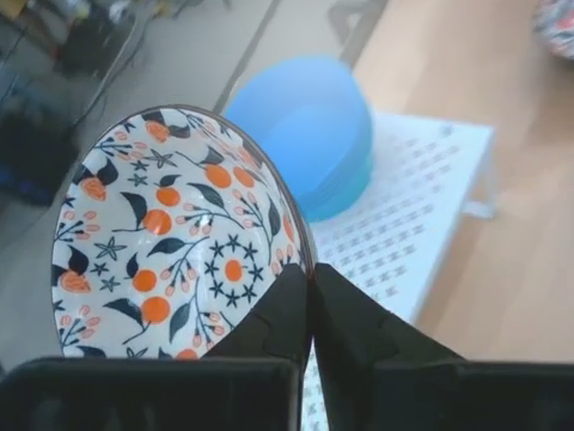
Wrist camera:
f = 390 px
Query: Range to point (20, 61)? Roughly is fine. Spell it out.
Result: Two hundred fifty centimetres.
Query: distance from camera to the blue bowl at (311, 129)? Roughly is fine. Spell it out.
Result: Thirty-two centimetres.
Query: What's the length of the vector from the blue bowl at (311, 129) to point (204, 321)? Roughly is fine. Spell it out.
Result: Twenty centimetres.
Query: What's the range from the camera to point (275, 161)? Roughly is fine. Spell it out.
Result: Thirty-three centimetres.
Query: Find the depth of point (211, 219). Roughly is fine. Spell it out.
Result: Sixteen centimetres.
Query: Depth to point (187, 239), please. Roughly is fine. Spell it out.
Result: Seventeen centimetres.
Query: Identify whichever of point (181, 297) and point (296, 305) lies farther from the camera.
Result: Point (181, 297).
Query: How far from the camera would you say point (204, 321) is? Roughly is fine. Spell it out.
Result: Sixteen centimetres.
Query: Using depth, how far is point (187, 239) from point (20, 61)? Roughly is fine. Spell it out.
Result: Three hundred ten centimetres.
